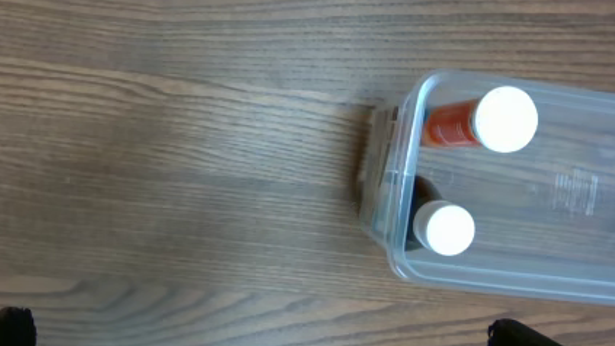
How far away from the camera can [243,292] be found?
1.225 feet

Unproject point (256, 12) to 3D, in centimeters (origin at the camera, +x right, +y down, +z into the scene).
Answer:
(-4.0, -12.4, 36.2)

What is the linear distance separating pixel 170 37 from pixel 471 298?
32.8cm

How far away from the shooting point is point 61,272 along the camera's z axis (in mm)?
341

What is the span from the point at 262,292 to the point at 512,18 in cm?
30.7

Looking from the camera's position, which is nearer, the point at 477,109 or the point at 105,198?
the point at 477,109

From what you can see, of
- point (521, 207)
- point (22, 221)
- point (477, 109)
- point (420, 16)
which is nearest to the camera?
point (477, 109)

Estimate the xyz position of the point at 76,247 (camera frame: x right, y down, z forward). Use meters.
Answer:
(-0.175, 0.057, 0.342)

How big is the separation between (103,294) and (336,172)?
0.20m

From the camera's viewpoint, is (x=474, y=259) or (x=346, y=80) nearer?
(x=346, y=80)

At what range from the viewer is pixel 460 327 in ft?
1.37

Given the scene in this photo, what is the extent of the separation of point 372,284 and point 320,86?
0.548 ft

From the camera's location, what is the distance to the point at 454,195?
409mm

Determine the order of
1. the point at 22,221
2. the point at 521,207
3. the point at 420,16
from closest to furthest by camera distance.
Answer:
the point at 22,221 → the point at 420,16 → the point at 521,207

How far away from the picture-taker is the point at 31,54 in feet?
1.07

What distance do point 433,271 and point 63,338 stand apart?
27.7 cm

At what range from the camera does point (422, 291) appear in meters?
0.41

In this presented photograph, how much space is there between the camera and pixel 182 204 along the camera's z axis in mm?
358

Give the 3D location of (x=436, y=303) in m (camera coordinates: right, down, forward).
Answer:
(0.107, 0.109, 0.411)

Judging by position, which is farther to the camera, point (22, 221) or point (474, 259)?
point (474, 259)

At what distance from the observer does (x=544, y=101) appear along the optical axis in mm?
418

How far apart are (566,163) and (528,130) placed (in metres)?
0.20

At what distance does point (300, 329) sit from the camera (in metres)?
0.39
